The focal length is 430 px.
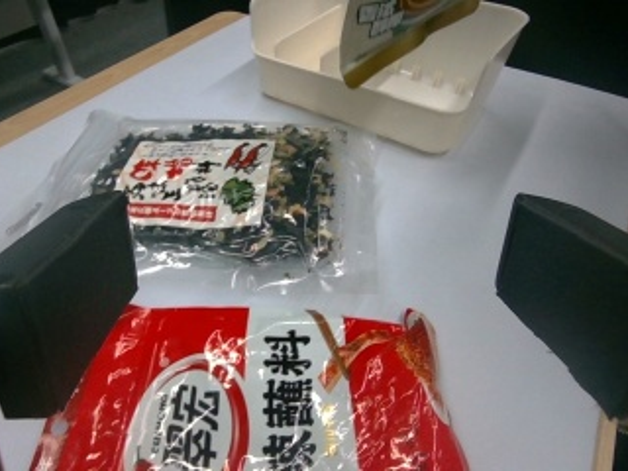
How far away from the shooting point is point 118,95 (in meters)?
0.450

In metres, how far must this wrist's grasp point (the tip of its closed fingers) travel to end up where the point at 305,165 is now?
0.239

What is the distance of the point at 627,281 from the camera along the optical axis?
0.221 ft

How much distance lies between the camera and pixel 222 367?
0.784ft

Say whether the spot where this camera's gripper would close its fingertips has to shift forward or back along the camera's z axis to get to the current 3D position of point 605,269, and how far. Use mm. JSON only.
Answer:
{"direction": "back", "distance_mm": 37}

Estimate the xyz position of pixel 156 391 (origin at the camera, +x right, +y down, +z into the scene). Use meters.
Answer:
(-0.087, 0.086, 0.230)

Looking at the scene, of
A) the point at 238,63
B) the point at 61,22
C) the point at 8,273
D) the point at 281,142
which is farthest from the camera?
the point at 61,22

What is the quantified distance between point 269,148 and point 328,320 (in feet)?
0.530

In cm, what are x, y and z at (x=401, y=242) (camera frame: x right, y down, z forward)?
(6.5, 0.5, 32.5)

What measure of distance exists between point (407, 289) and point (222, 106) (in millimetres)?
275

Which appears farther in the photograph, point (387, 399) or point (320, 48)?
point (320, 48)

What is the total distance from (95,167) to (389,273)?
25.0cm

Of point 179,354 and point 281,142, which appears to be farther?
point 281,142

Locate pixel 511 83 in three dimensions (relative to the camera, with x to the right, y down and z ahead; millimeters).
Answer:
(225, -174, 499)

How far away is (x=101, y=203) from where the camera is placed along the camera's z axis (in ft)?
0.274

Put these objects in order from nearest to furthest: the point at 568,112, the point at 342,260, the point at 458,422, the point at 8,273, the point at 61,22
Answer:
the point at 8,273, the point at 458,422, the point at 342,260, the point at 568,112, the point at 61,22

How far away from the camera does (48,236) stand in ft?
0.233

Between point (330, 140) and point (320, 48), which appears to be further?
point (320, 48)

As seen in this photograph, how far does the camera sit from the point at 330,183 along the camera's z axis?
337 millimetres

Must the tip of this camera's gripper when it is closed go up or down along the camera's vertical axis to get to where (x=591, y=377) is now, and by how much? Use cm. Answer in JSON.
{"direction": "down", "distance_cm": 2.9}

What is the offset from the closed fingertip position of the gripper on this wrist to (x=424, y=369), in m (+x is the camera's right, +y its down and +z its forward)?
(0.061, 0.077, 0.124)

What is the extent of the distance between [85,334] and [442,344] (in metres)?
0.235

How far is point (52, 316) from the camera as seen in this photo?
0.211ft

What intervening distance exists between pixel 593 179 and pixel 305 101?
272mm

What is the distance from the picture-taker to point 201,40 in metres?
0.552

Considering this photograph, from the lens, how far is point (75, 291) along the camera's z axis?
71mm

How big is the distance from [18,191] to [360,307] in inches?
11.65
